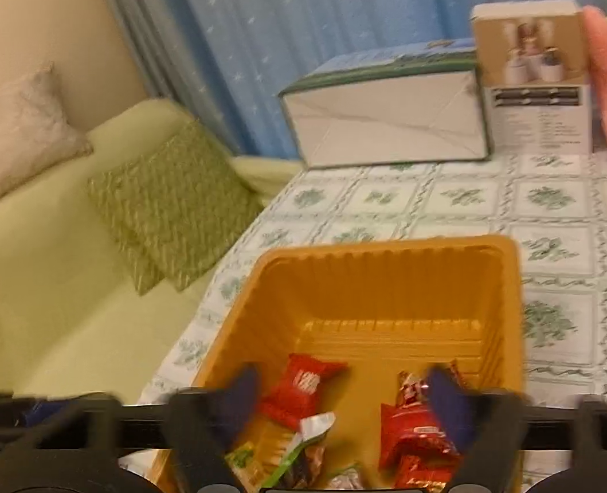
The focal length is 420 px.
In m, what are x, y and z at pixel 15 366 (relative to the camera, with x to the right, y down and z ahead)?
(-0.896, 0.347, 1.065)

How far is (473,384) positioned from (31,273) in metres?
1.212

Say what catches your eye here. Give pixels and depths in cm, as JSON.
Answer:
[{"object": "printed carton", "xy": [539, 83], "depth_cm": 42.8}, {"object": "white box", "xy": [391, 118], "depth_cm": 53.4}]

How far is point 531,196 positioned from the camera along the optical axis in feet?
1.377

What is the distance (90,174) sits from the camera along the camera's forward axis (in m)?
1.165

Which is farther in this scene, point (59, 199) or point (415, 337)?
point (59, 199)

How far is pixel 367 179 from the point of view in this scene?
0.567 meters

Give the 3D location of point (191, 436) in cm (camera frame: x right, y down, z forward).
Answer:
(-2.2, 3.6, 7.5)

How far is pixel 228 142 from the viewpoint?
144.6cm

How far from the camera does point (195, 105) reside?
1.404 meters

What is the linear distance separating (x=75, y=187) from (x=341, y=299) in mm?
1073

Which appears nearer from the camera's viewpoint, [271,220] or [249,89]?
[271,220]

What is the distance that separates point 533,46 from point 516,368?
15.22 inches

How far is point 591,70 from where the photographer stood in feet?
1.349

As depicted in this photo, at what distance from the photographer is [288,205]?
22.76 inches

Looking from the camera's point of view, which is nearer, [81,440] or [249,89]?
[81,440]

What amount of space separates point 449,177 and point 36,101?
4.147 feet

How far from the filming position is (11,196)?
1.045 m
